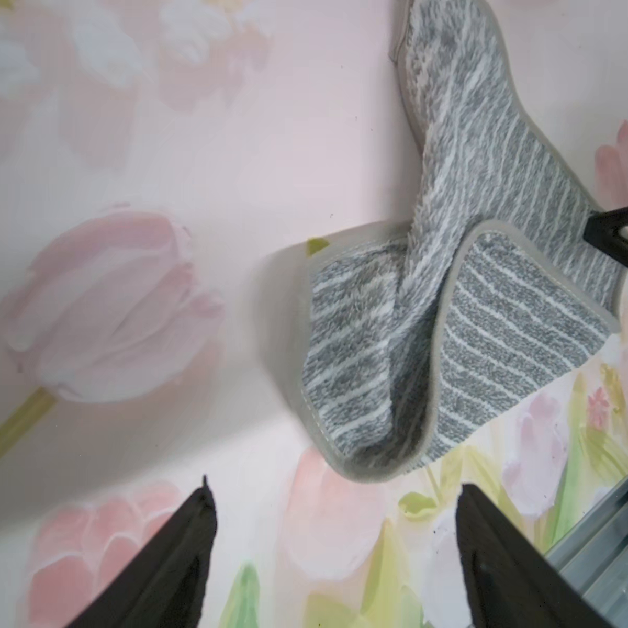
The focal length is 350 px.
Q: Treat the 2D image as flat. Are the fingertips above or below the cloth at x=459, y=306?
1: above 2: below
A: 2
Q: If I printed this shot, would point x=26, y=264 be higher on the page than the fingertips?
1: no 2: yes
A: 2
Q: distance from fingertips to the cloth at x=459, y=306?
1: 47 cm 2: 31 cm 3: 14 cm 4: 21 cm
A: 3
